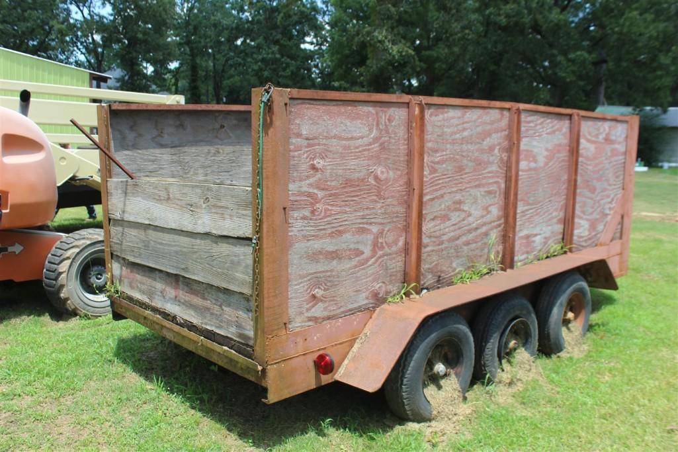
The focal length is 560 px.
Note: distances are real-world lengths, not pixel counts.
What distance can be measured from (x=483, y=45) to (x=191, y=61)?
73.6 feet

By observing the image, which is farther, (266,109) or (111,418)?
(111,418)

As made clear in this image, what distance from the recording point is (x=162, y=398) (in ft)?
12.5

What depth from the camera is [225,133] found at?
4.26 m

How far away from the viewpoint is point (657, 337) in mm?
5422

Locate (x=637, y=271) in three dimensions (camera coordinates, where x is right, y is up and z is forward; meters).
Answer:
(4.37, -0.67, 8.12)

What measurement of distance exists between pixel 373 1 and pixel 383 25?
1751 millimetres

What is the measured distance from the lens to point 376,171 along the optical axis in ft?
10.9

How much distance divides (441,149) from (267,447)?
219 centimetres

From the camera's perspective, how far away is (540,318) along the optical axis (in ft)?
15.7

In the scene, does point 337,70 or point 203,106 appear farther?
point 337,70

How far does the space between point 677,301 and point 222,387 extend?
217 inches

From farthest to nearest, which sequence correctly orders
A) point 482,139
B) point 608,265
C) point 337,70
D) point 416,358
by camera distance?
point 337,70 → point 608,265 → point 482,139 → point 416,358

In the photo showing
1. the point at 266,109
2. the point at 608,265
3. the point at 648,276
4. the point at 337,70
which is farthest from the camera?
the point at 337,70

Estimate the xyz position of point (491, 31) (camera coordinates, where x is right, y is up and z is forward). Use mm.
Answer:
(8331, 10649, 30422)

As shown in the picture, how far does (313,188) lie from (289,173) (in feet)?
0.61

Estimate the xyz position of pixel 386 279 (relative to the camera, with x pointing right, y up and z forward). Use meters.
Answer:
(0.30, -0.34, 3.51)

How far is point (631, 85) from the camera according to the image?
3097 centimetres

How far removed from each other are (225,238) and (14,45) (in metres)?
36.5

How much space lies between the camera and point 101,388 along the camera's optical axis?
3.94m

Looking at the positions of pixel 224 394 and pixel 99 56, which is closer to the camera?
pixel 224 394

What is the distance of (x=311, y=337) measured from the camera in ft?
10.2

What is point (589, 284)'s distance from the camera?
5801 mm
